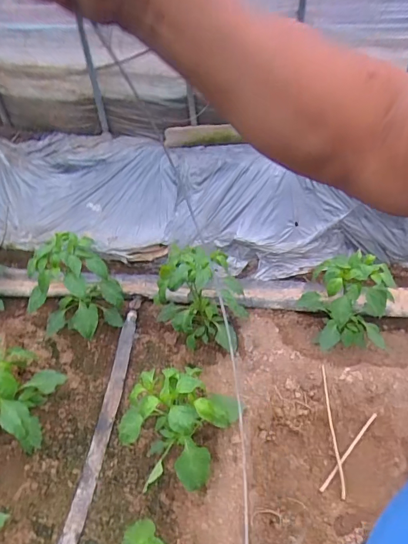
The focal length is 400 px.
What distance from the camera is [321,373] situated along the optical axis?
1.431 m

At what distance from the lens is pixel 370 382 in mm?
1398

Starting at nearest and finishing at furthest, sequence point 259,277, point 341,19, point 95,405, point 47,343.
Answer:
point 341,19, point 95,405, point 47,343, point 259,277

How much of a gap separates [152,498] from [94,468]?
0.717 ft

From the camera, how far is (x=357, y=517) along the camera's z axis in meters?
1.189

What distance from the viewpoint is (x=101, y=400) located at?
146.5 cm

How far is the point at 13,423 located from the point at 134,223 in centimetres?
91.1

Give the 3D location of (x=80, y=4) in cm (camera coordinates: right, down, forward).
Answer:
(-9.2, -19.8, 29.7)

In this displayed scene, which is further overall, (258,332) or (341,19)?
(258,332)

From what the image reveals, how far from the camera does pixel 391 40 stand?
1.435 meters

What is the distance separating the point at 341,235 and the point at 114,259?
1024mm

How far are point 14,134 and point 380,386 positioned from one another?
6.029ft

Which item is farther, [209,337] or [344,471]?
[209,337]

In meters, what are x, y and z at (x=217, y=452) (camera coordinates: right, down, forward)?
(0.041, 0.561, 1.247)

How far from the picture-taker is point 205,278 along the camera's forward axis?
56.14 inches

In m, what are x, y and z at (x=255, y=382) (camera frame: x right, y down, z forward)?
(0.179, 0.386, 1.400)

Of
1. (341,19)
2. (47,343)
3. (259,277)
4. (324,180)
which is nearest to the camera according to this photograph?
(324,180)

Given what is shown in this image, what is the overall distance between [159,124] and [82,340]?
3.124 feet

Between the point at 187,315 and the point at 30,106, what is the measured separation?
1.139 meters

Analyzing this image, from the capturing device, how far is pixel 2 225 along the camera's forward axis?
1.840 meters

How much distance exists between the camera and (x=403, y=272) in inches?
74.74

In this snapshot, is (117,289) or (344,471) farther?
(117,289)

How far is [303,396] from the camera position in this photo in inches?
54.96
